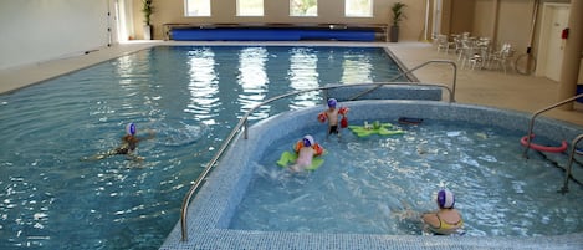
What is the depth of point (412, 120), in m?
7.430
